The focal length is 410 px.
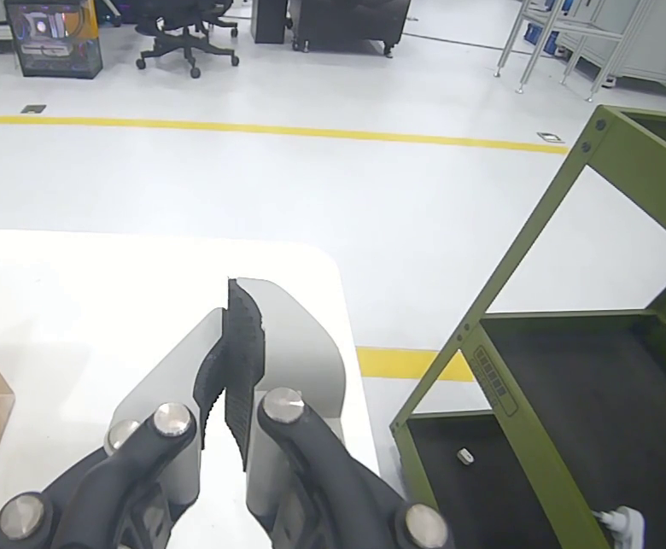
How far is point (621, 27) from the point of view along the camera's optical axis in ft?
11.393

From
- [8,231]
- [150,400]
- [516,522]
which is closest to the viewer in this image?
[150,400]

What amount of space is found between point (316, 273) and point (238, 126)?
1.915 meters

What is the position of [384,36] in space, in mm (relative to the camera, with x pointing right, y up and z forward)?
(358, 1775, 3329)

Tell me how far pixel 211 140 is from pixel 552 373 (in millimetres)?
1795

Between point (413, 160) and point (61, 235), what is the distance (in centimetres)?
195.7

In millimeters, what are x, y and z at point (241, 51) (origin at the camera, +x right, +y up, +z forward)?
(-687, 1641, 3047)

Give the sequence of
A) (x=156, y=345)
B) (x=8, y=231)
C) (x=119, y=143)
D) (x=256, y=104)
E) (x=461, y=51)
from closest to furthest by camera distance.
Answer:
(x=156, y=345) < (x=8, y=231) < (x=119, y=143) < (x=256, y=104) < (x=461, y=51)

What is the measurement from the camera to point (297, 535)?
80 mm

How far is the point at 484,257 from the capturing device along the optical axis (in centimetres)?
169.6

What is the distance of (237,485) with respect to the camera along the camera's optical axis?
28.2 centimetres

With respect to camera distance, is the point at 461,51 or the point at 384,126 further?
the point at 461,51

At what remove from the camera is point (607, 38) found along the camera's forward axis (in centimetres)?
338.4

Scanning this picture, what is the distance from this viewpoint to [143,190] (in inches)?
62.68

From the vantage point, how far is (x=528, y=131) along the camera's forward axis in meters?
2.731

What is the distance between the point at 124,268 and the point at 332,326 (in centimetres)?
23.4

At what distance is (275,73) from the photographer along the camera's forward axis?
2.804 metres

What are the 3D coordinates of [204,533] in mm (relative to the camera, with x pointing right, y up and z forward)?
(-86, -178, 252)

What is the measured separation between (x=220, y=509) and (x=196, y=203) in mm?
1477

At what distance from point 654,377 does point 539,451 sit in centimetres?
32.1

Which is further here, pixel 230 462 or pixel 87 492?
pixel 230 462

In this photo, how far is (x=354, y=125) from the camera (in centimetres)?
238.7

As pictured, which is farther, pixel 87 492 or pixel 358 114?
pixel 358 114
